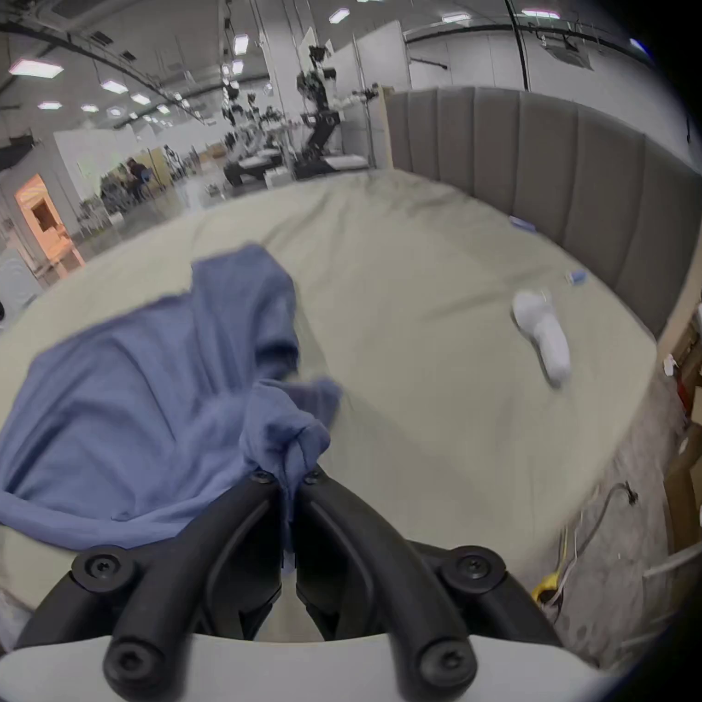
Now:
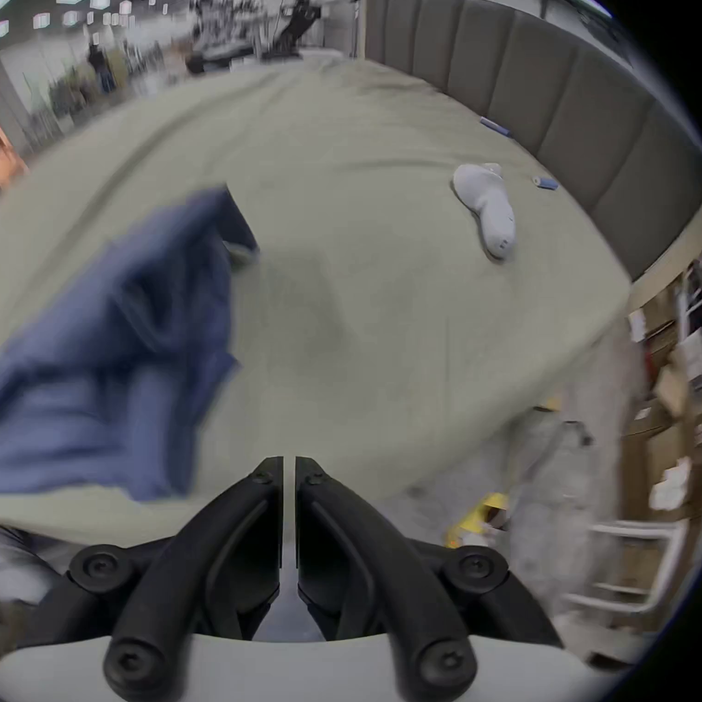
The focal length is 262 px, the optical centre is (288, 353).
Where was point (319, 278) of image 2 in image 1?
[430, 439]
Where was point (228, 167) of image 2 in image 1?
[321, 315]
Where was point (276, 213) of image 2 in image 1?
[380, 371]
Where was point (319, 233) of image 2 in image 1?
[422, 393]
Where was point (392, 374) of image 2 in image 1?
[492, 513]
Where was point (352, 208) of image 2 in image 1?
[443, 362]
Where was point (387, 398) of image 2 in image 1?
[490, 532]
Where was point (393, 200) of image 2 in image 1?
[472, 347]
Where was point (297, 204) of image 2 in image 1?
[397, 362]
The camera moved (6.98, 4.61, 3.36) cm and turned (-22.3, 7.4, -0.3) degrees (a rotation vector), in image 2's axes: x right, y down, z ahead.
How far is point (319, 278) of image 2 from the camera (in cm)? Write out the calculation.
Same point in image 1: (430, 439)
Lens distortion: too large to triangulate
Depth by eye ≈ 18.7 cm
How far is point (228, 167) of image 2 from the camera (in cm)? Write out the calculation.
Same point in image 1: (321, 315)
Lens distortion: too large to triangulate
Depth by eye ≈ 24.7 cm
